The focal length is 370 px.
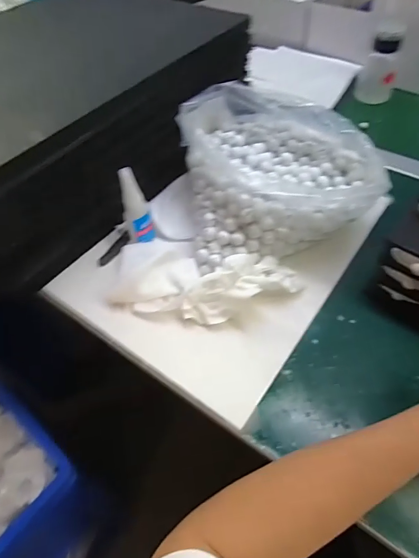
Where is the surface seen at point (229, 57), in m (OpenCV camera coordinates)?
(0.030, -0.328, 0.551)

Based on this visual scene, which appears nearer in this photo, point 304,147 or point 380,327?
point 380,327

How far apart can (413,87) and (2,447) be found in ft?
3.250

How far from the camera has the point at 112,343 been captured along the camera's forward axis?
1.331 ft

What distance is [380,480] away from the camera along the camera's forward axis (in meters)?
0.272

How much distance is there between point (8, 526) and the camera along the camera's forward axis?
56.7 centimetres

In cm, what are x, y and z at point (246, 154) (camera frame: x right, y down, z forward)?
(4.9, -16.6, 49.4)

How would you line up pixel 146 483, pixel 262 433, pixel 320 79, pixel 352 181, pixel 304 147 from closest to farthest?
pixel 262 433 < pixel 352 181 < pixel 304 147 < pixel 320 79 < pixel 146 483

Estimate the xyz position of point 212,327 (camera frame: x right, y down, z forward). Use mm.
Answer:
(4, 53, 407)

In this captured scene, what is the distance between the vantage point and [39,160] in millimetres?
368

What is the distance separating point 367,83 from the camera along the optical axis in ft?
2.275

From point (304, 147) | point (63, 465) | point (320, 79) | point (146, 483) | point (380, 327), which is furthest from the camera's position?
point (146, 483)

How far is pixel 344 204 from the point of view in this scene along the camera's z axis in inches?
15.95

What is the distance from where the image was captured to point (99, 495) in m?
0.820

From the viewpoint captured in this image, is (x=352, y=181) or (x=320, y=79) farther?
(x=320, y=79)

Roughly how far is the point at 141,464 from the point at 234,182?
69.2 cm

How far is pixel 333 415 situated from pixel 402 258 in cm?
16.7

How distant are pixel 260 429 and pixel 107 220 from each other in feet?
1.053

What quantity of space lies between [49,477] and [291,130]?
659mm

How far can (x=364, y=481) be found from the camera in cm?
27.7

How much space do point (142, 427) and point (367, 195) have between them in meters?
0.698

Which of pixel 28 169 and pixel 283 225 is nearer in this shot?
pixel 28 169

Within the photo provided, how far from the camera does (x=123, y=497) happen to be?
2.694 ft
